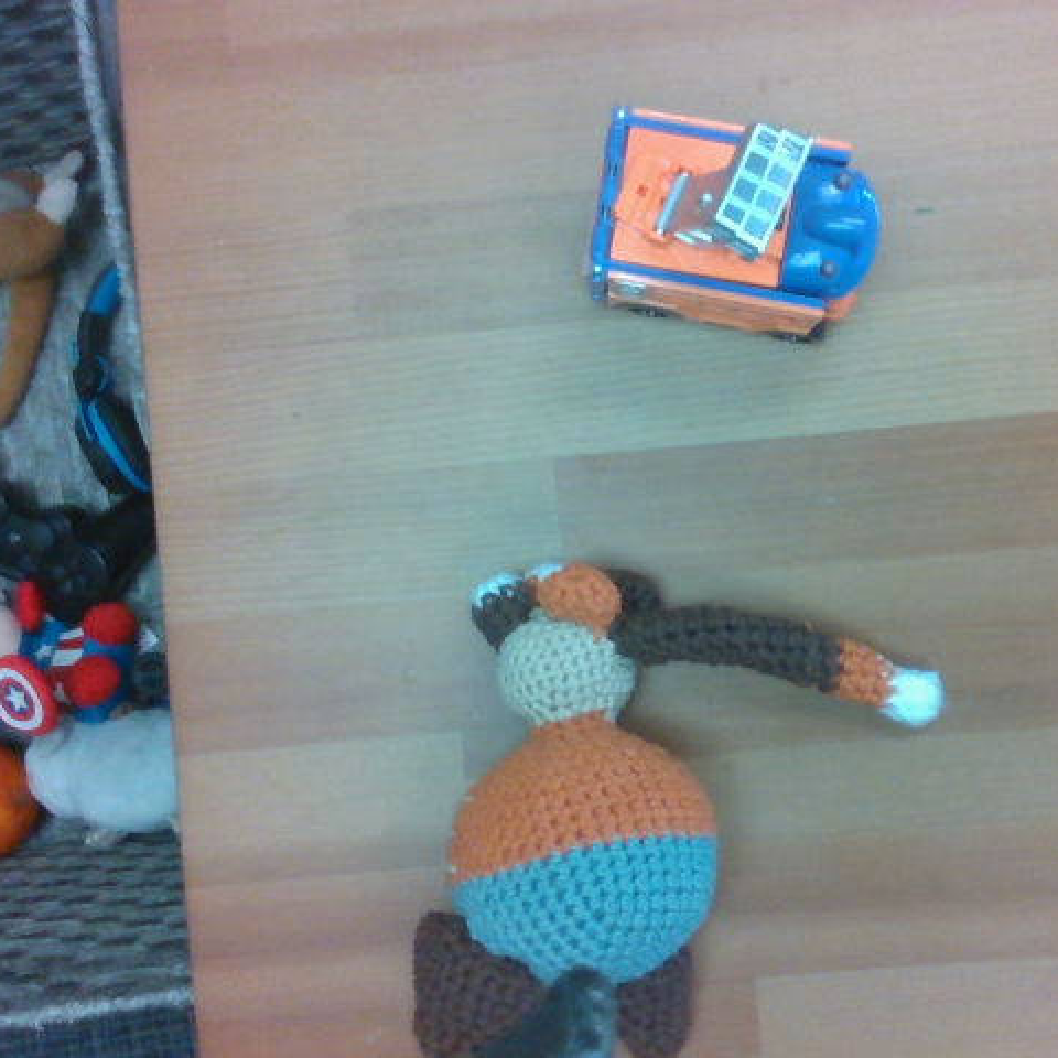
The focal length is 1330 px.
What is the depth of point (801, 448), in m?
0.45
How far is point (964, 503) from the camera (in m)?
0.44
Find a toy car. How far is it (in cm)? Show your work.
Pixel: (730, 225)
Endpoints: (600, 200), (875, 250)
Apparent span = √((875 − 600)² + (250 − 200)²) = 280 px
Physical span ≈ 8.2 cm
Distance from the camera = focal length × physical span ÷ apparent span = 1330 × 8.2 ÷ 280 = 38.9 cm
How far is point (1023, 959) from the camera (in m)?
0.44
